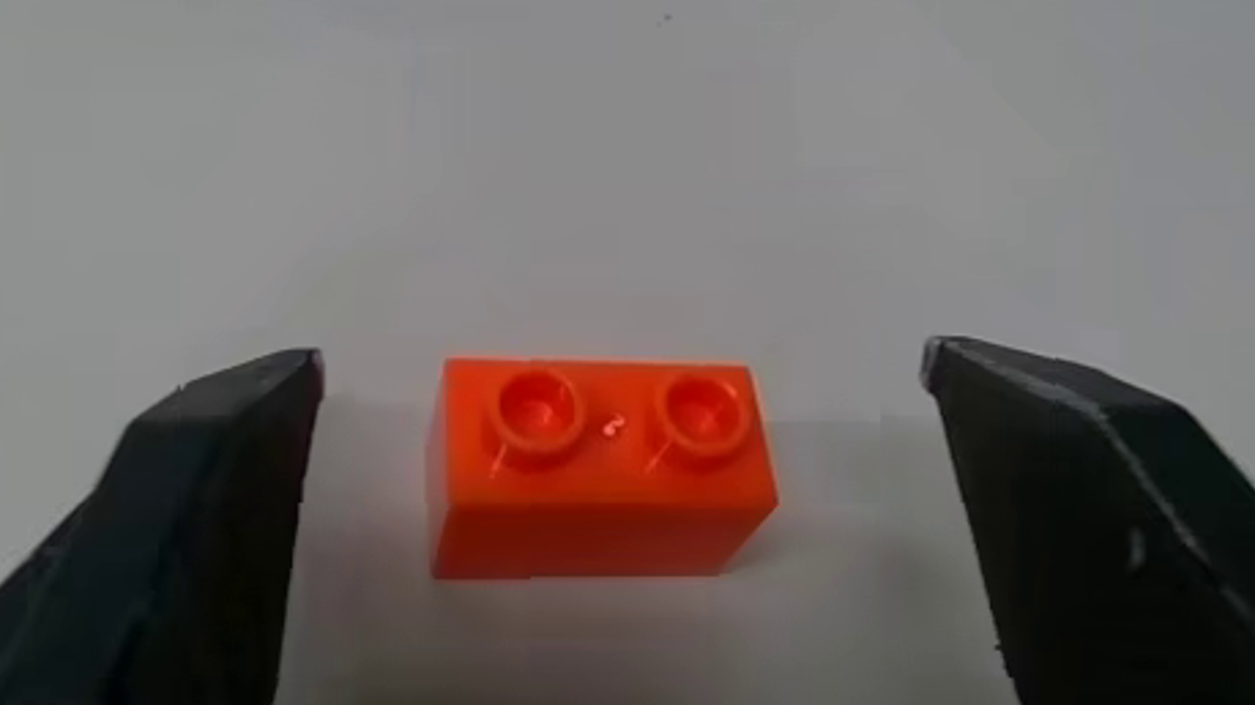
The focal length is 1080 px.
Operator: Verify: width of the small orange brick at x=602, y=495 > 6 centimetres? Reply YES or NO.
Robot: NO.
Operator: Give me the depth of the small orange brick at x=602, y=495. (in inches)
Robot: 4
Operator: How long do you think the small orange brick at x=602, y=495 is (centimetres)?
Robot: 3
